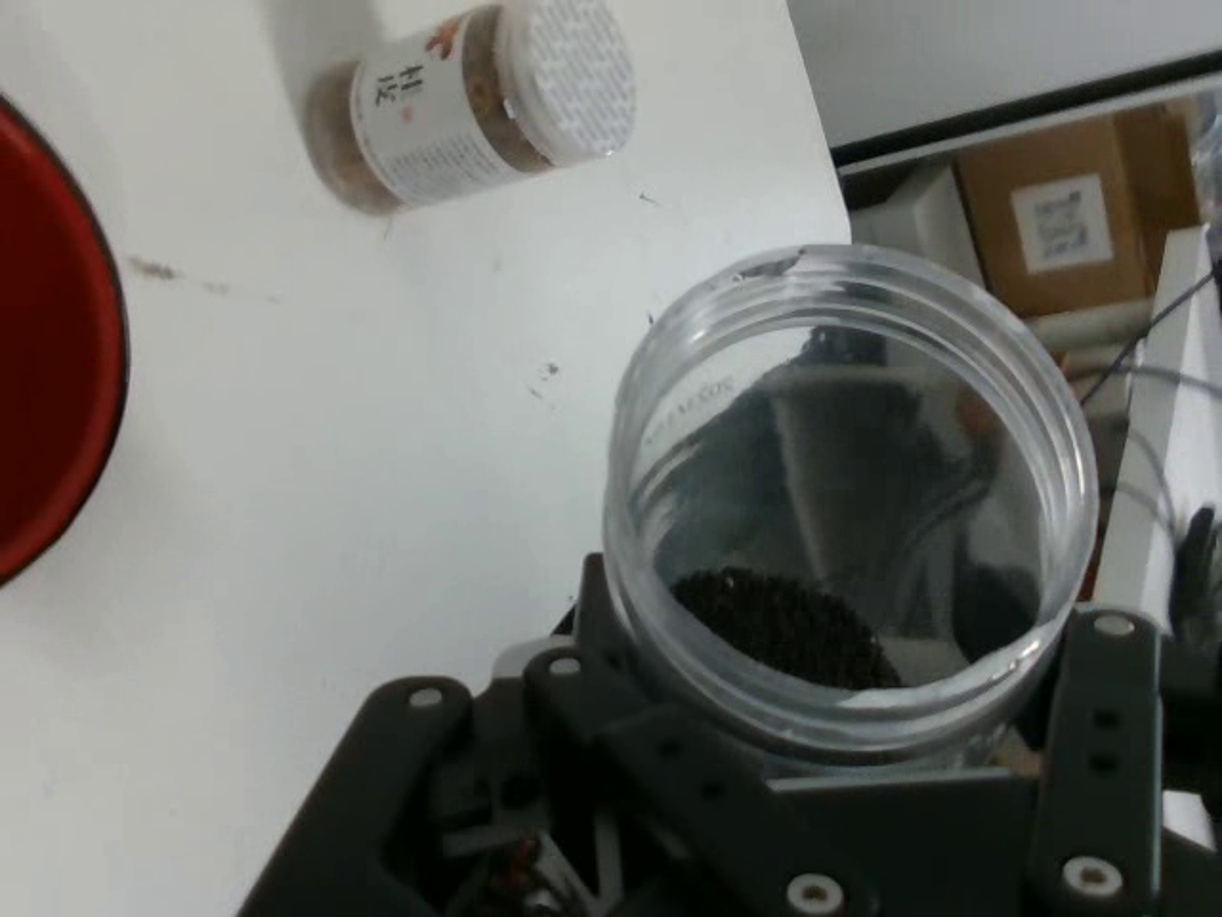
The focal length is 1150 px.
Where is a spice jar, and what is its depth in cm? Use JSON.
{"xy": [516, 90], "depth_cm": 40.4}
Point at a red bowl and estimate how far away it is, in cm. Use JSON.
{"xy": [62, 295], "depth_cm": 32.3}
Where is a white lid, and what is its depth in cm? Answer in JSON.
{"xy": [566, 58], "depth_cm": 41.2}
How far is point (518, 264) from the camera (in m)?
0.57
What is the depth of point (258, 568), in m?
0.43
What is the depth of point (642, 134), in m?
0.67
